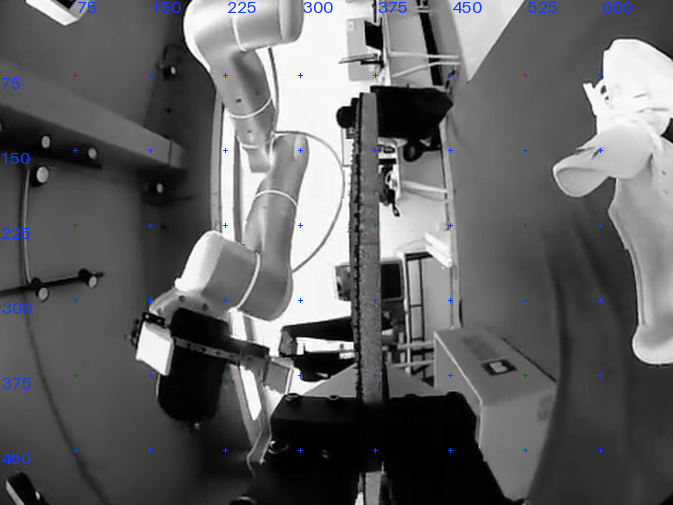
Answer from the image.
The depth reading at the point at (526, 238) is 0.5 metres.
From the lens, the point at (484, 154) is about 0.6 metres away.
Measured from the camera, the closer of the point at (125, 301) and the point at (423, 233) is the point at (125, 301).
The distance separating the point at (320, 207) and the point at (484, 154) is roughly 2.7 metres.
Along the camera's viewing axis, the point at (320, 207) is 3.3 metres out.
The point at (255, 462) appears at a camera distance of 3.0 metres.
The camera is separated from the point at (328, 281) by 3.3 metres.
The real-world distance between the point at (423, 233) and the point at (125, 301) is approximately 3.2 metres.
